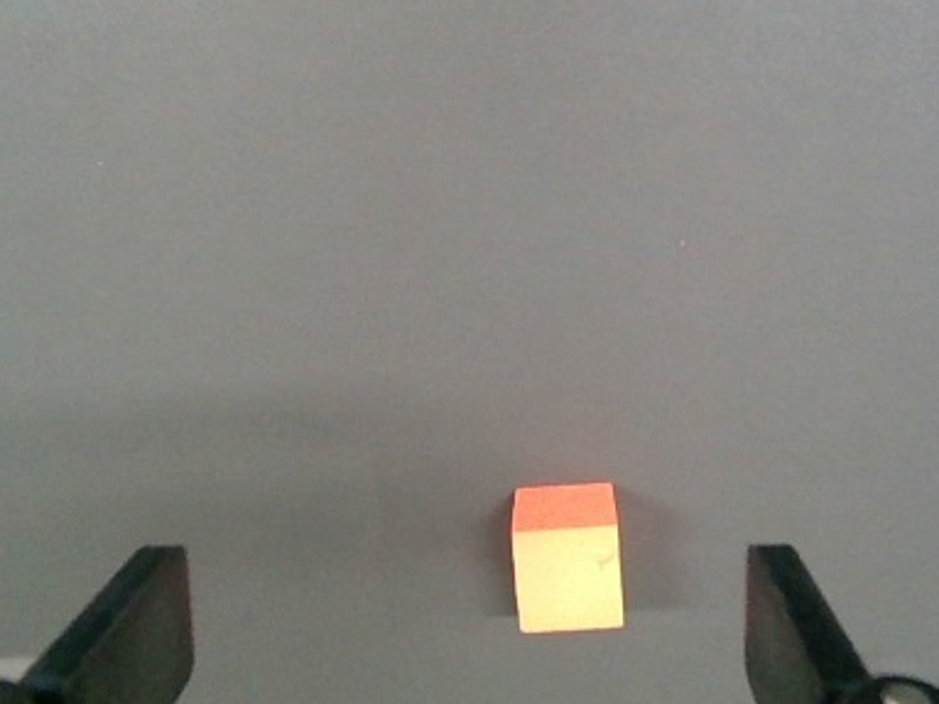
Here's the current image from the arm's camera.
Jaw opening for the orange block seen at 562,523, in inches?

Close to 2.4 inches.

